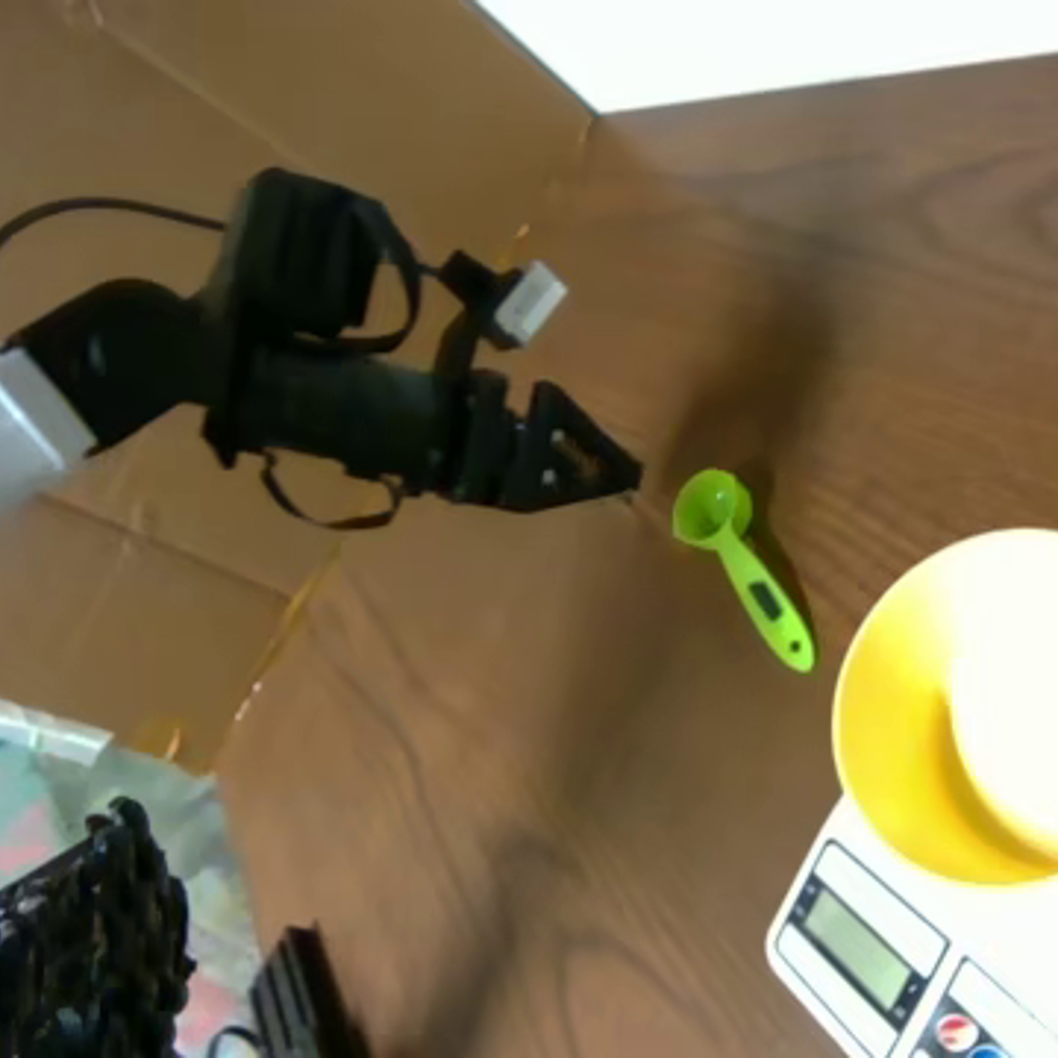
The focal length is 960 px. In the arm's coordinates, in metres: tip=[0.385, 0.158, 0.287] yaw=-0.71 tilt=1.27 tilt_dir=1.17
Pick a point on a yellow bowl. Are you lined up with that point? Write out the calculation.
Yellow bowl: at (1012, 671)
Spot straight below the gripper: right of the picture
Offset right in the picture ≈ -0.037 m
Offset up in the picture ≈ 0.150 m
Picture right, in the arm's axes = (cos(yaw), sin(yaw)) = (cos(-0.71), sin(-0.71)) = (0.758, -0.652)
Picture up, in the arm's axes = (-sin(yaw), cos(yaw)) = (0.652, 0.758)
Move = offset right × picture right + offset up × picture up = -0.037 × (0.758, -0.652) + 0.150 × (0.652, 0.758) = (0.070, 0.138) m
Target = tip + move = (0.385, 0.158) + (0.070, 0.138) = (0.455, 0.296) m
Distance to move = √(0.070² + 0.138²) = 0.155 m
Lined up (within 0.02 m)? 0.155 ≥ 0.02, so no
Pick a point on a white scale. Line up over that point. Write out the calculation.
White scale: at (938, 968)
Spot straight below the gripper: right of the picture
Offset right in the picture ≈ -0.103 m
Offset up in the picture ≈ 0.068 m
Picture right, in the arm's axes = (cos(yaw), sin(yaw)) = (cos(-0.71), sin(-0.71)) = (0.758, -0.652)
Picture up, in the arm's axes = (-sin(yaw), cos(yaw)) = (0.652, 0.758)
Move = offset right × picture right + offset up × picture up = -0.103 × (0.758, -0.652) + 0.068 × (0.652, 0.758) = (-0.034, 0.119) m
Target = tip + move = (0.385, 0.158) + (-0.034, 0.119) = (0.351, 0.277) m
Distance to move = √((-0.034)² + 0.119²) = 0.124 m
Lined up to begin with (within 0.02 m)? 0.124 ≥ 0.02, so no
